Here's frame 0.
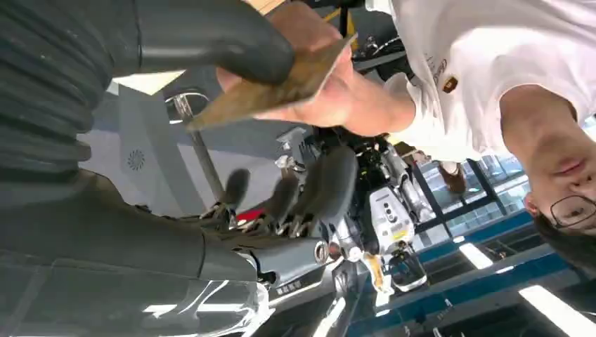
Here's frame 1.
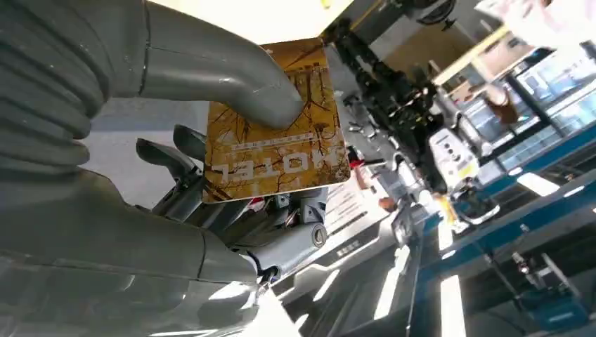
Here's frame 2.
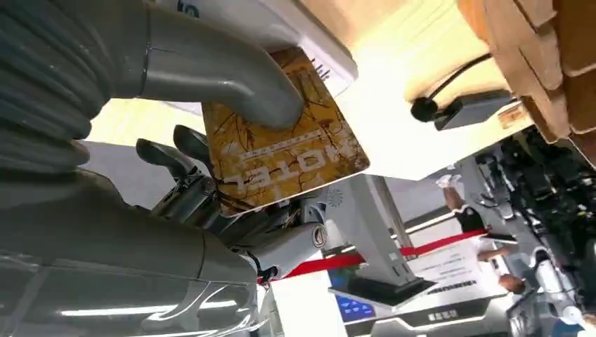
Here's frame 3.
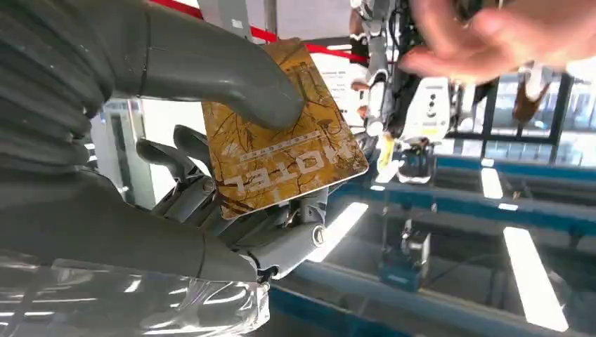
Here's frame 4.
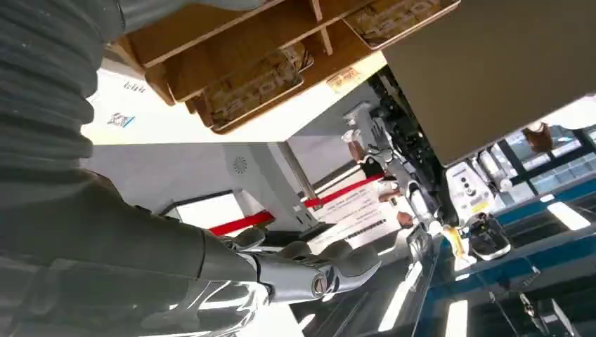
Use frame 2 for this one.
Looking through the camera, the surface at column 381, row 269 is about 1.33m away.
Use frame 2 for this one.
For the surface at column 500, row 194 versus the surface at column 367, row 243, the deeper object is the surface at column 500, row 194.
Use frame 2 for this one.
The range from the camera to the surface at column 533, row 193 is 1.74m.
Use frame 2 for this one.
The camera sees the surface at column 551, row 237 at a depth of 1.66m.
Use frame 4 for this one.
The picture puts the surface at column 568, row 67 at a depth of 0.27m.
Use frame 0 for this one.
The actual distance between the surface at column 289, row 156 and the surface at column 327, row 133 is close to 2.55m.
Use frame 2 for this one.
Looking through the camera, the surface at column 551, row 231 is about 1.66m away.
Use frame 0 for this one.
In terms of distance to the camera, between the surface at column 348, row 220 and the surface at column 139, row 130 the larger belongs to the surface at column 348, row 220.
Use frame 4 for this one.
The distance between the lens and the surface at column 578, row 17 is 0.27m.
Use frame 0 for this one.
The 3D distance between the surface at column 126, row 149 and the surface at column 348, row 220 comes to 1.33m.
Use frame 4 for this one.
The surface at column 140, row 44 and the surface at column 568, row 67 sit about 0.34m from each other.
